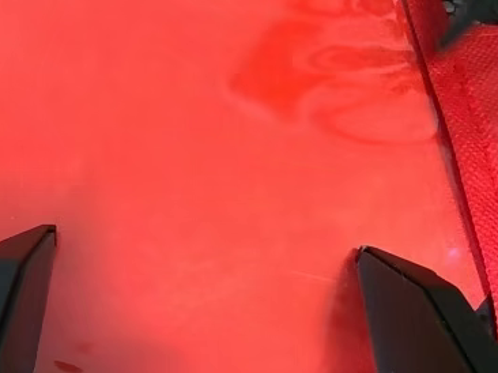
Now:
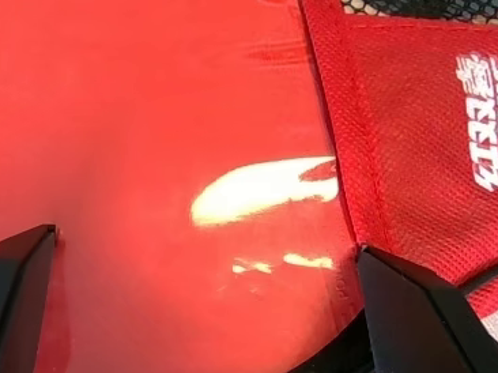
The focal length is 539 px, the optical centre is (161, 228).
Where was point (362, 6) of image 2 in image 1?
[466, 15]
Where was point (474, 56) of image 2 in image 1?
out of view
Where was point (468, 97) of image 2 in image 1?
out of view
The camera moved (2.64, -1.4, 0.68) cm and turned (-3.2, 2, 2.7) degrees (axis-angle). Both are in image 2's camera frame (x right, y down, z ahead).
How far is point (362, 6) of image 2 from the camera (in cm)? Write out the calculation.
Same point in image 1: (466, 15)
Lens distortion: small
Without the rotation = (466, 15) rotated by (3.2, -2, -2.7) degrees = (438, -30)
Parallax in x = 438 - 362 = 76 px
Pixels from centre = 438 - 161 = 277 px
Depth = (focal length * move right - pixels from centre * move ahead) / parallax = (539 * 2.64 - 277 * 0.68) / 76 = (1422.96 - 188.36) / 76 = 1234.6 / 76 = 16.2 cm
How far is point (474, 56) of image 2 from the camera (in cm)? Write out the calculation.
Same point in image 1: out of view, so can't triangulate
Estimated depth: about 15.0 cm
